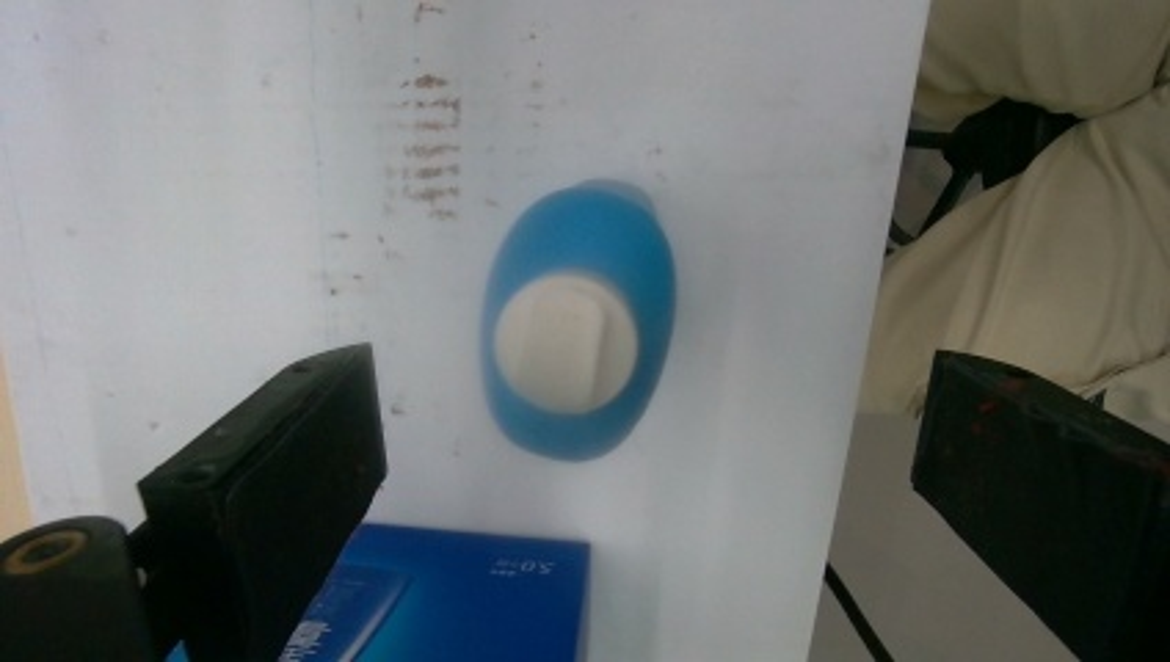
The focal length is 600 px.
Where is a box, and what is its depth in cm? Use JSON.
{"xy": [462, 591], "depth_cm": 30.2}
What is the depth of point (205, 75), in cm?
30.4
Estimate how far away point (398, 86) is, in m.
0.302
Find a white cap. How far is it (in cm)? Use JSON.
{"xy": [567, 343], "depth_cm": 12.5}
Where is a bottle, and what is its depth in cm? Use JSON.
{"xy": [580, 249], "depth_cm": 14.8}
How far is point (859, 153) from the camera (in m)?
0.295
